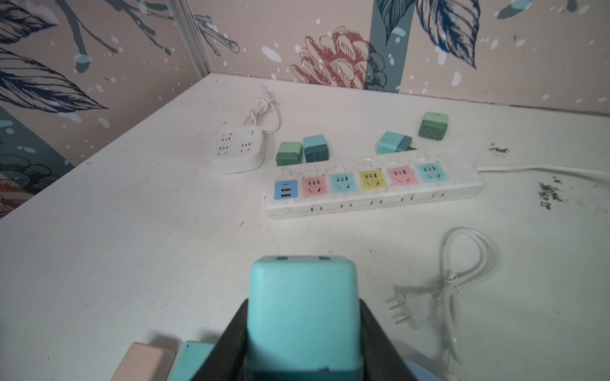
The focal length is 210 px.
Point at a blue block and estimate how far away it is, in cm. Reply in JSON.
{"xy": [303, 336], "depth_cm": 7.2}
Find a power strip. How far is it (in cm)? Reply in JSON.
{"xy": [420, 176], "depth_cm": 30.2}
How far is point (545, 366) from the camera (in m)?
0.19
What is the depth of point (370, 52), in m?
0.52
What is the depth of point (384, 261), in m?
0.26
